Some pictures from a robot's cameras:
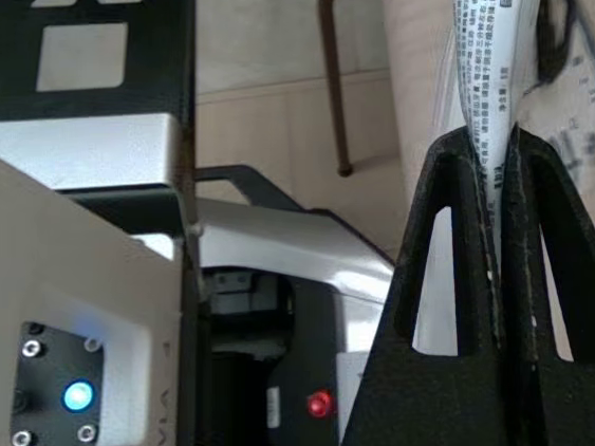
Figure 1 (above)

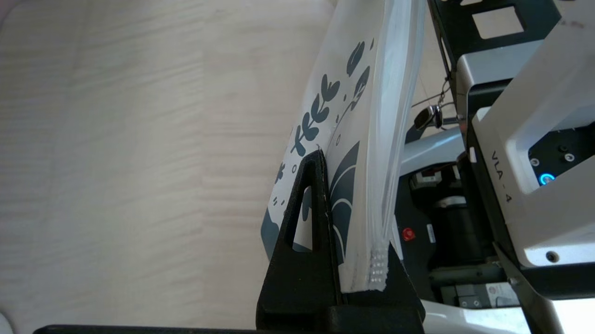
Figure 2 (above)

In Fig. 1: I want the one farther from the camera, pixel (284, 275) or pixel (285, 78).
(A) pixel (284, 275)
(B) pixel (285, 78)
B
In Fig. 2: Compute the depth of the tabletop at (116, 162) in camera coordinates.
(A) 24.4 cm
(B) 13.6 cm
A
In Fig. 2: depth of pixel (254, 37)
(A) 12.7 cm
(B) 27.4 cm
B
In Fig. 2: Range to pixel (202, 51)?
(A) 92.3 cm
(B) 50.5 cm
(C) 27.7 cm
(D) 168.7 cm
C
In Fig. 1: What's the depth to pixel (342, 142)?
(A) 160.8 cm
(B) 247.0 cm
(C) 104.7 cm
C
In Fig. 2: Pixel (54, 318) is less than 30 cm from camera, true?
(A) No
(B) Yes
B
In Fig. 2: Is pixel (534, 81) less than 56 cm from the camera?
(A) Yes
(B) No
A
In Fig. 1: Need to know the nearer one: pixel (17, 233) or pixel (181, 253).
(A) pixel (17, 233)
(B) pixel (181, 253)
A
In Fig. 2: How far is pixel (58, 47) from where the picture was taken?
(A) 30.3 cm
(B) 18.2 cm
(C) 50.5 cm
A
